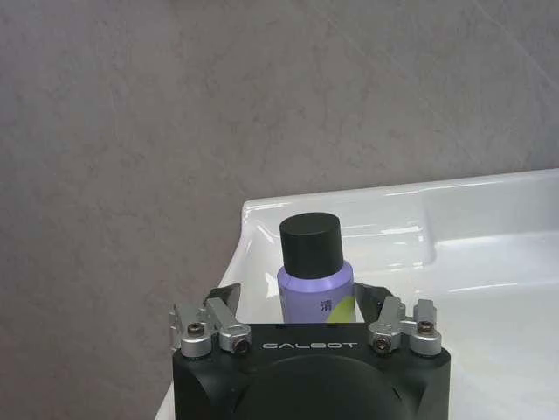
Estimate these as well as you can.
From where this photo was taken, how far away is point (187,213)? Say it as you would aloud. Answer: Forty-five centimetres.
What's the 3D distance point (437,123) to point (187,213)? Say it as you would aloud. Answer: Thirty-three centimetres.
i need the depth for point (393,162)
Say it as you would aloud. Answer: Forty-one centimetres.
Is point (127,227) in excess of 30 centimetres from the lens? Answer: Yes.
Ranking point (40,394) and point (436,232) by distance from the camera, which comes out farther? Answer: Point (40,394).
